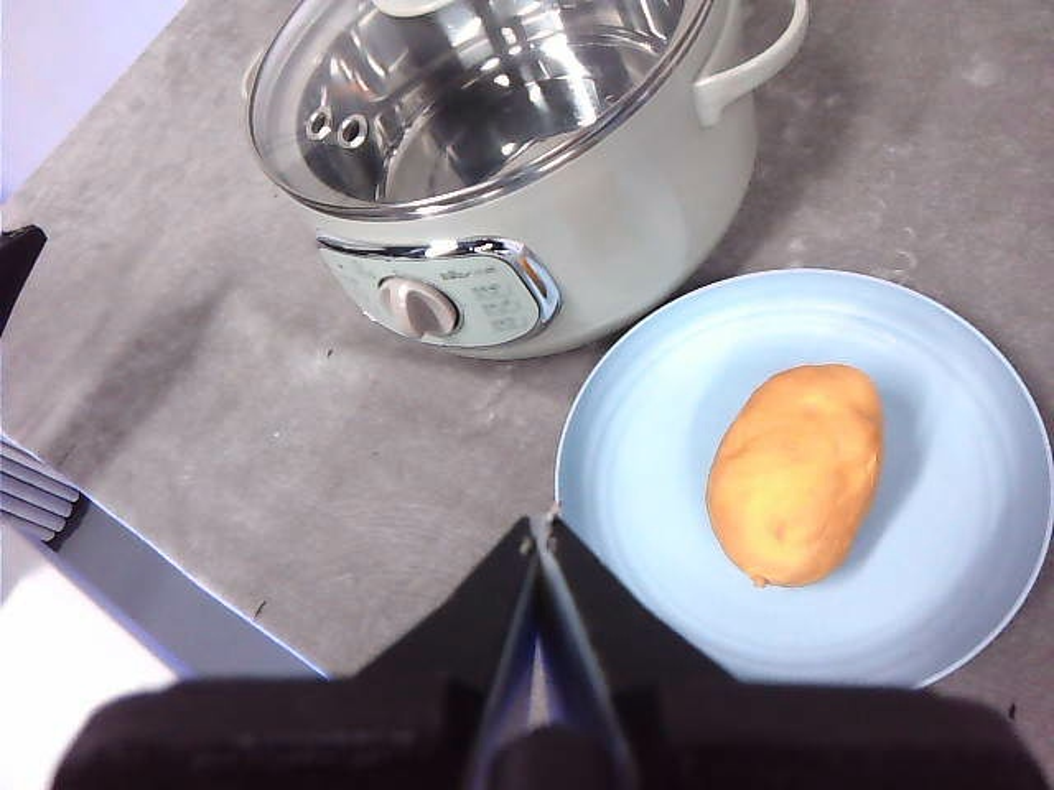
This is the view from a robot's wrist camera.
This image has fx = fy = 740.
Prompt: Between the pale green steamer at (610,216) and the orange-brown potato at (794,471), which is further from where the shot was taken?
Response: the pale green steamer

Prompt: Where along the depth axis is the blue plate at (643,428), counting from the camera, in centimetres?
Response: 37.3 cm.

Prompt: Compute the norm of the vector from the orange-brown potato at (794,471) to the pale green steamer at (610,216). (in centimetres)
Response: About 13.4 cm.

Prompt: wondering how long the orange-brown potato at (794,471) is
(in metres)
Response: It comes to about 0.094 m.

